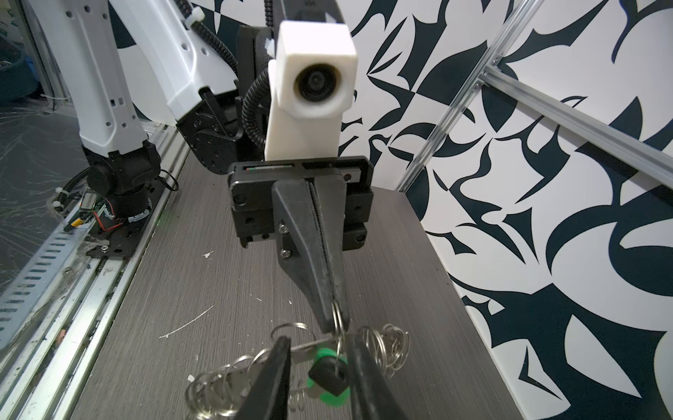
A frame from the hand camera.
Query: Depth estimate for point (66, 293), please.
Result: 33.2 centimeters from the camera.
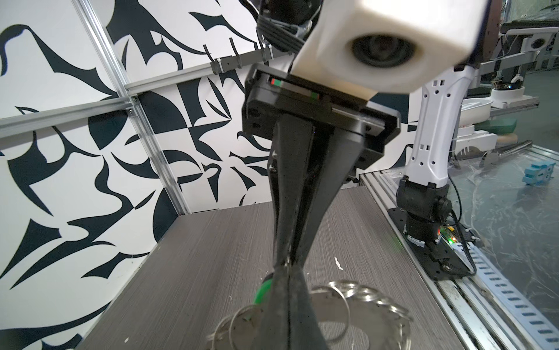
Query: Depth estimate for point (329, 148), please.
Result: 11.0 centimeters from the camera.
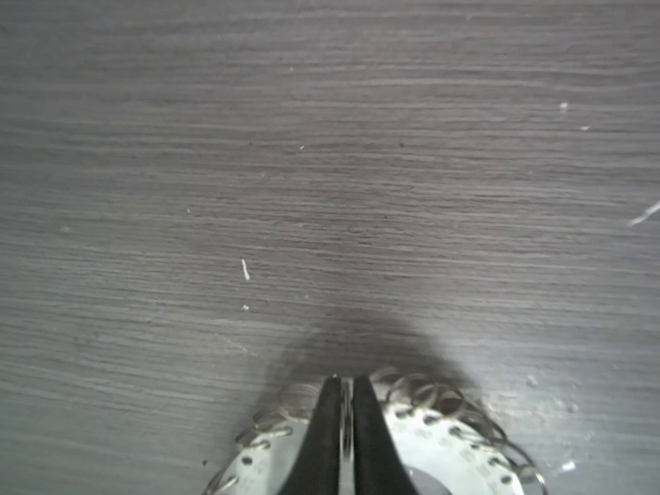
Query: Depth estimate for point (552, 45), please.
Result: 11.0 centimeters from the camera.
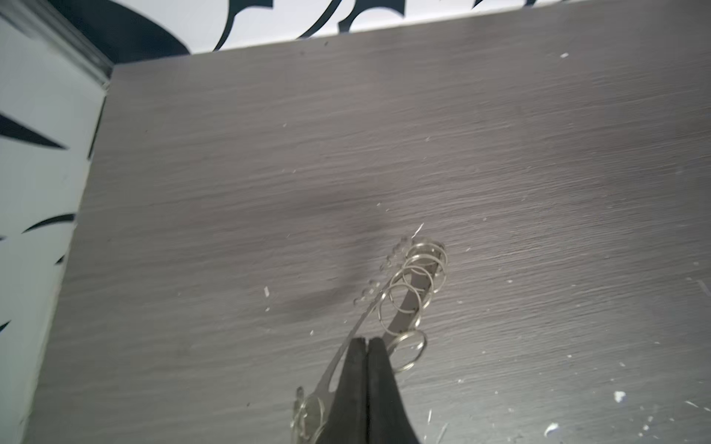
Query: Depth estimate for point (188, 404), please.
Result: 25.0 centimeters from the camera.
